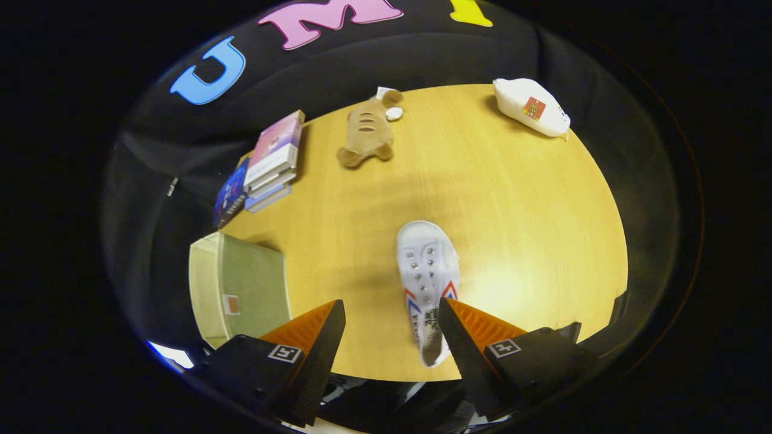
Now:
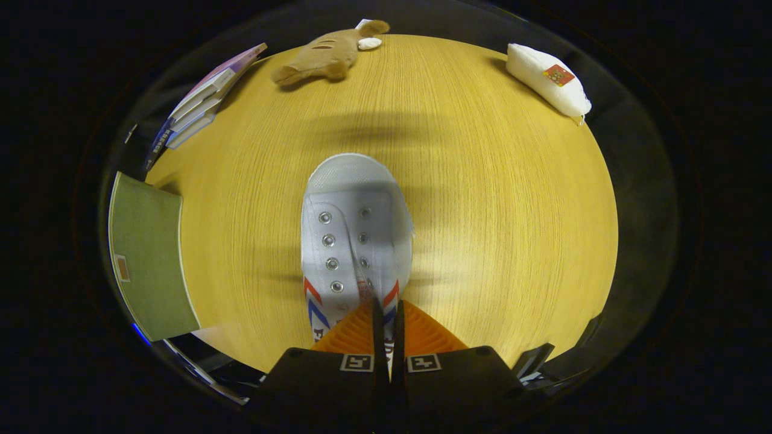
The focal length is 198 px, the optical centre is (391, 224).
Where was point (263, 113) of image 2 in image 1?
[338, 189]
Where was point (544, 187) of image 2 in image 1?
[538, 208]
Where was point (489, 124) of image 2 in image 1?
[493, 175]
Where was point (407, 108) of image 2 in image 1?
[440, 178]
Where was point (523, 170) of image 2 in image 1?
[522, 201]
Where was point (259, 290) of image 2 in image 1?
[368, 309]
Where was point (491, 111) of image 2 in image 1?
[493, 163]
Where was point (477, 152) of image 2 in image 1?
[490, 199]
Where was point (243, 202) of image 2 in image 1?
[347, 253]
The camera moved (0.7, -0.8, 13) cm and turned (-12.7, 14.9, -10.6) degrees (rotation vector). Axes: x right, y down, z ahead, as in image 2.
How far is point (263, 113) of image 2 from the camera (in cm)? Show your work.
In image 1: (338, 189)
Lens distortion: too large to triangulate
Estimated depth ≈ 19.8 cm
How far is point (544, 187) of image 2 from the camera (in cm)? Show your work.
In image 1: (538, 208)
Lens distortion: too large to triangulate
Estimated depth ≈ 15.8 cm
